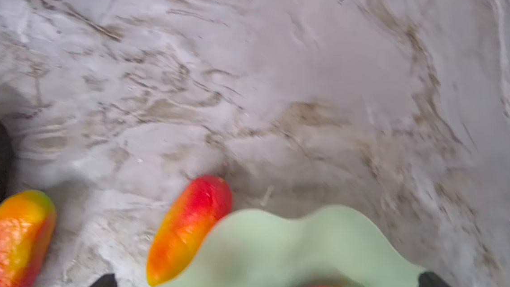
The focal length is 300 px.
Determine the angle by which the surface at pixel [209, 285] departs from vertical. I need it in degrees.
About 30 deg.

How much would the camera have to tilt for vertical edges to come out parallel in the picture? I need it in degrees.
About 87 deg.

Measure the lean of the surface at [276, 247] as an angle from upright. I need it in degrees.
About 33 deg.

